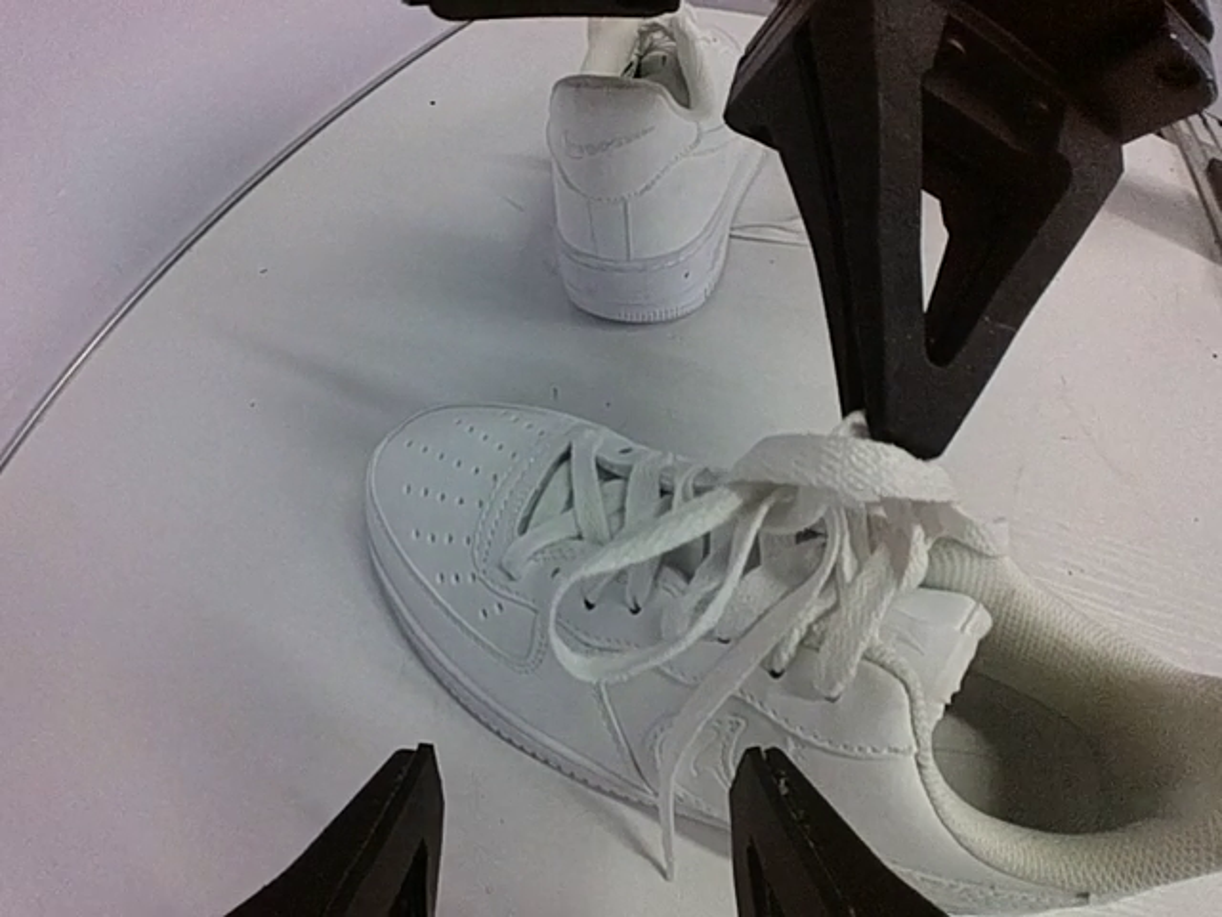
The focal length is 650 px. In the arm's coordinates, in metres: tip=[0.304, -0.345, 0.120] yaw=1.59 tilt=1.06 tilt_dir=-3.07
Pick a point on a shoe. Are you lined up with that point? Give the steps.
Shoe: at (646, 612)
Spot straight below the gripper: (633, 813)
Offset right in the image ≈ 0.008 m
Offset up in the image ≈ 0.041 m
Image right, in the arm's axes = (cos(yaw), sin(yaw)) = (cos(1.59), sin(1.59)) = (-0.019, 1.000)
Image up, in the arm's axes = (-sin(yaw), cos(yaw)) = (-1.000, -0.019)
Move = offset right · image right + offset up · image up = 0.008 · (-0.019, 1.000) + 0.041 · (-1.000, -0.019) = (-0.041, 0.007) m
Goal = tip + move = (0.304, -0.345) + (-0.041, 0.007) = (0.263, -0.338) m
Length of the move = √((-0.041)² + 0.007²) = 0.042 m
Lined up (within 0.02 m)? 0.042 ≥ 0.02, so no
